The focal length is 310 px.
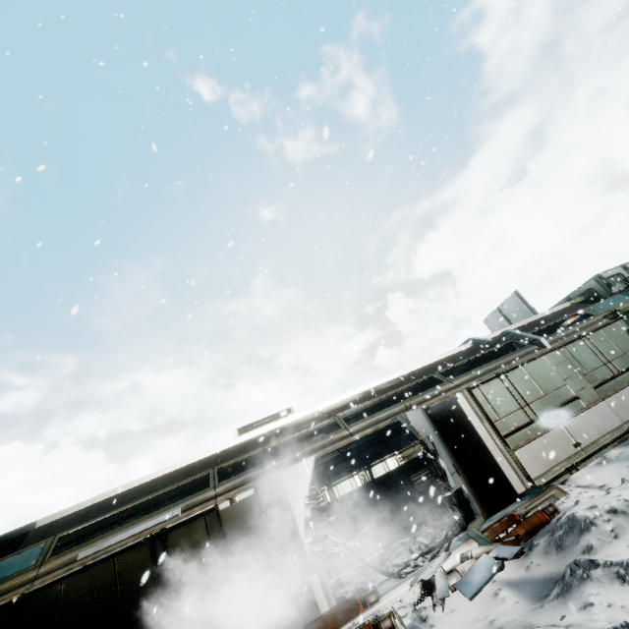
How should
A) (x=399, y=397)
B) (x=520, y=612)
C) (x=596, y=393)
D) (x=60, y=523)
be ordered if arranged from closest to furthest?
(x=520, y=612) → (x=60, y=523) → (x=596, y=393) → (x=399, y=397)

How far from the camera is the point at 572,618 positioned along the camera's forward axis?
3635 millimetres

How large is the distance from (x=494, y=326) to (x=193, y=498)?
2045 cm

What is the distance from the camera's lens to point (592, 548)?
4453 mm

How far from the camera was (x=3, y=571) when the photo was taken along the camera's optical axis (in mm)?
6598

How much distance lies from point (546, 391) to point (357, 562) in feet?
26.8

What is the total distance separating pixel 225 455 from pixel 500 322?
18713 millimetres

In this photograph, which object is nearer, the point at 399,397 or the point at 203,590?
the point at 203,590

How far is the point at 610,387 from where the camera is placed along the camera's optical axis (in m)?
9.38

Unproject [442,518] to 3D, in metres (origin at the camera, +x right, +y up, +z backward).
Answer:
(4.44, -7.07, -10.90)

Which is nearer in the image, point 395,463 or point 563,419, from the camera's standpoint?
point 563,419

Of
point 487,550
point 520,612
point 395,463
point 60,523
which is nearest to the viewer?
point 520,612

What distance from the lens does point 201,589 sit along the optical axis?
6.11 m

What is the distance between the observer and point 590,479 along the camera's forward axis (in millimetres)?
7363

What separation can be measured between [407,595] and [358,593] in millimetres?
904

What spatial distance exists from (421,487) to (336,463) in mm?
4404

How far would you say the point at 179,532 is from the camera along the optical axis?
6543mm

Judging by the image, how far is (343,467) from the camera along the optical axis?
49.9ft

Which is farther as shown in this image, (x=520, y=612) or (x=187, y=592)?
(x=187, y=592)

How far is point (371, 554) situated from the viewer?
10.6 m

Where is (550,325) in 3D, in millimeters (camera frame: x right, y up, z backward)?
(9471, -453, -12602)

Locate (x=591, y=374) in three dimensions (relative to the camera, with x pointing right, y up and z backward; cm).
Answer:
(840, -183, -955)

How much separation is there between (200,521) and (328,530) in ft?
28.4
